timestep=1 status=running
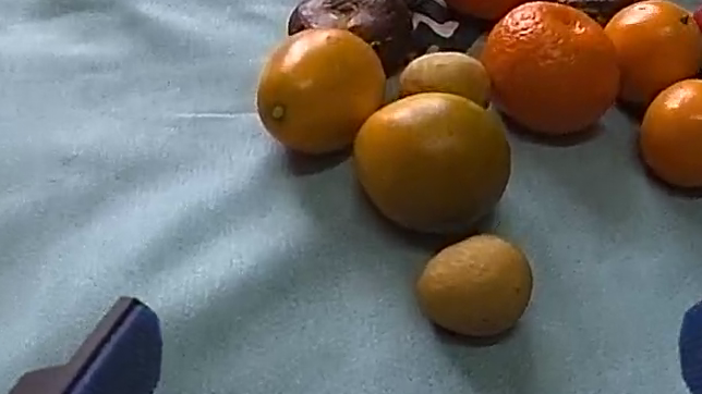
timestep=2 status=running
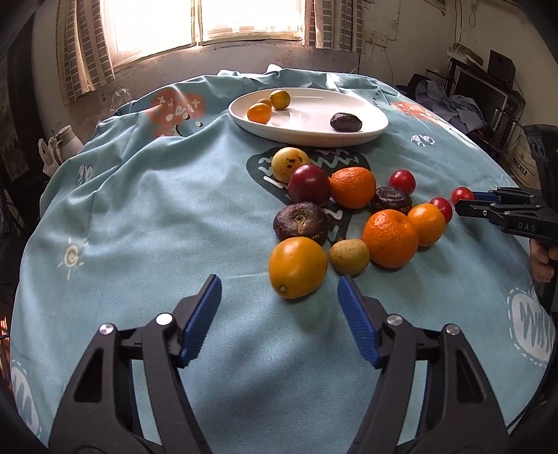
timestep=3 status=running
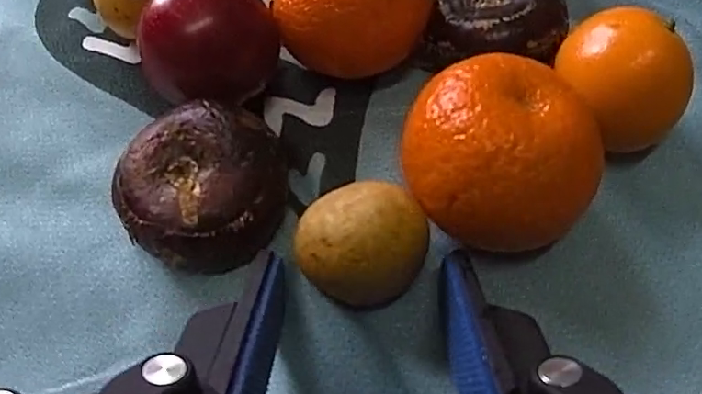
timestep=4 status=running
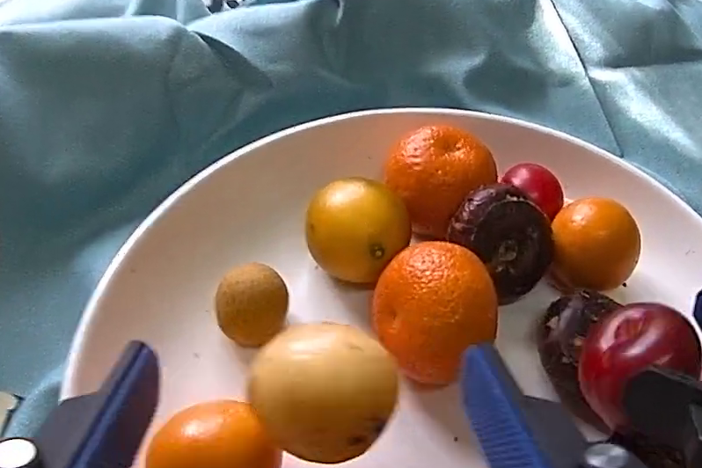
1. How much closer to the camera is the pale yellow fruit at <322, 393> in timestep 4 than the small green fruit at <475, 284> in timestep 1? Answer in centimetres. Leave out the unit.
4.5
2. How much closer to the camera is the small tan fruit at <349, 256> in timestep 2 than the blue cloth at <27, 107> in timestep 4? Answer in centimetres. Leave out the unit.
7.1
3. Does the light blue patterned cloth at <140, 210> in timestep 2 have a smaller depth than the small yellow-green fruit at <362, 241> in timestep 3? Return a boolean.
false
